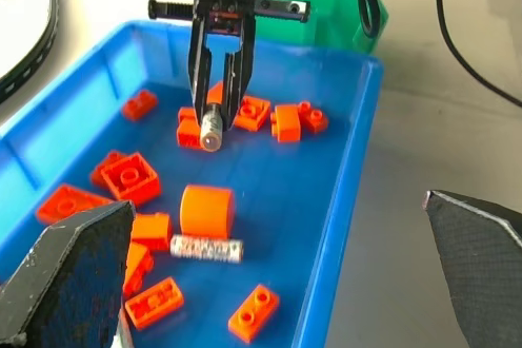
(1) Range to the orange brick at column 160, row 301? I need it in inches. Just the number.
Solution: 9.5
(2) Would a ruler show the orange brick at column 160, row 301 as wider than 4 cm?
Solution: no
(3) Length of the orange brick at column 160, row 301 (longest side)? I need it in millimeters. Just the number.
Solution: 31
